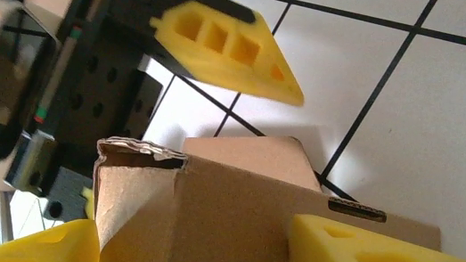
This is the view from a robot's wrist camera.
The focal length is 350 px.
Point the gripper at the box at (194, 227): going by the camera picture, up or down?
up
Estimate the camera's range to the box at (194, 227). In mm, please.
81 millimeters
